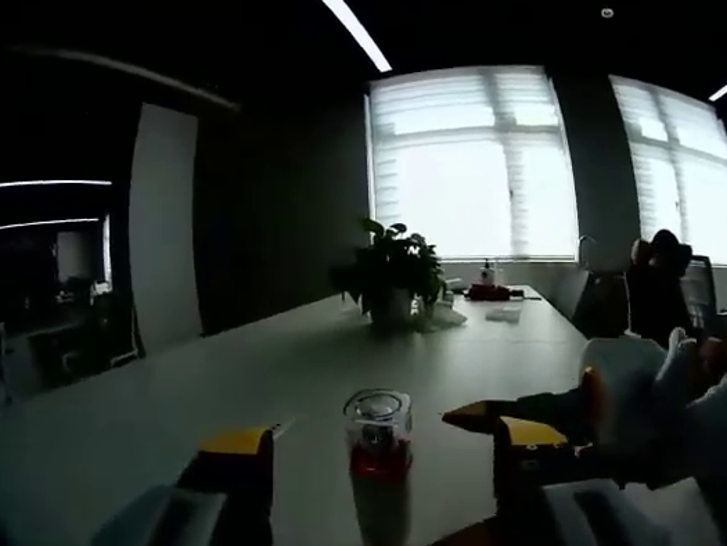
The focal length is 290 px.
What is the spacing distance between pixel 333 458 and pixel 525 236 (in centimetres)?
231.4

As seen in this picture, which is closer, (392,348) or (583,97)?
(392,348)

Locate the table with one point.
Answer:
[140,423]

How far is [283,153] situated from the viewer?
2.842 meters

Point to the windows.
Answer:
(690, 201)

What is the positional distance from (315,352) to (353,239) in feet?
6.316

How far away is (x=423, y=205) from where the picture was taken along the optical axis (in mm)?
2438

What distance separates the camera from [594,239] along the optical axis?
1.799m

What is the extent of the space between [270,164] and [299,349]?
2689 mm

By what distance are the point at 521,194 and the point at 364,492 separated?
97.05 inches

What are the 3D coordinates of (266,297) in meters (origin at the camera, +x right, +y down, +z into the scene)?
(-1.059, 0.253, 3.063)

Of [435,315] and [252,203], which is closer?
[435,315]

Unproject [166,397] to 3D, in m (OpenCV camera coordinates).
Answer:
(-0.407, 0.242, 0.458)

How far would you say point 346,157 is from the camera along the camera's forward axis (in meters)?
2.568

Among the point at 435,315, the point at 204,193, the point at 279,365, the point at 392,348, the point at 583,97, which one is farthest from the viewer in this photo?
the point at 204,193

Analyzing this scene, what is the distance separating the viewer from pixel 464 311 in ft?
3.624

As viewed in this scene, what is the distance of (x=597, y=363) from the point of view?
0.387ft

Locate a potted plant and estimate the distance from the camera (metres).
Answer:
(393, 275), 0.899 metres

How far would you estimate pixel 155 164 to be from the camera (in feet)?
6.848

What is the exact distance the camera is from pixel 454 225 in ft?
7.690
